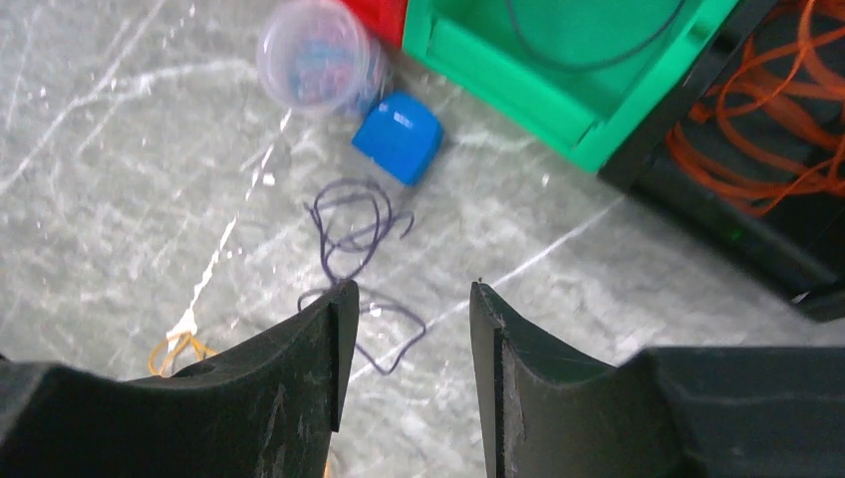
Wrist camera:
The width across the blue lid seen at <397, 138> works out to 4.4 cm.
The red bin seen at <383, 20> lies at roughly 22.4 cm from the camera.
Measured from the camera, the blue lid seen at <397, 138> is 24.4 cm away.
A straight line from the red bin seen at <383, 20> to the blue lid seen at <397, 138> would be 6.1 cm long.
